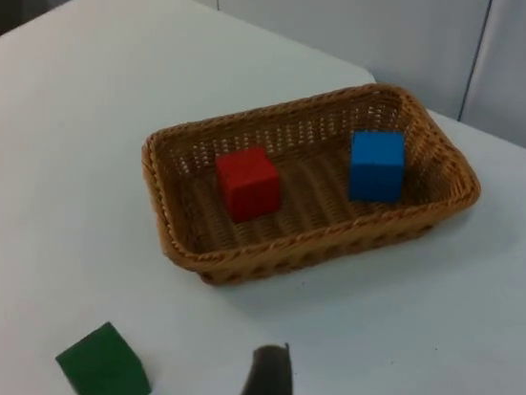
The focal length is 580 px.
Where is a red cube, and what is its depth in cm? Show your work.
Position in the image: (249, 179)
Opposite edges: (240, 151), (259, 215)
Span in the image = √((259 - 240)² + (215 - 151)²) = 67 px
Physical span ≈ 6.6 cm
Depth = focal length × physical span / span in the image = 580 × 6.6 / 67 = 57.1 cm
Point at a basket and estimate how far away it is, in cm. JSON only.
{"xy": [232, 251], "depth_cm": 48.4}
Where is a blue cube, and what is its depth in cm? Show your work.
Position in the image: (378, 152)
Opposite edges: (375, 200), (378, 132)
Span in the image = √((378 - 375)² + (200 - 132)²) = 68 px
Physical span ≈ 6.8 cm
Depth = focal length × physical span / span in the image = 580 × 6.8 / 68 = 58.0 cm
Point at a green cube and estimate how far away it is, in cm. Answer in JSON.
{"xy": [102, 369], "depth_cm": 43.9}
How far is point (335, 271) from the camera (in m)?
0.55
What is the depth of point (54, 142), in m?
0.70
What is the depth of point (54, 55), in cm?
82.6
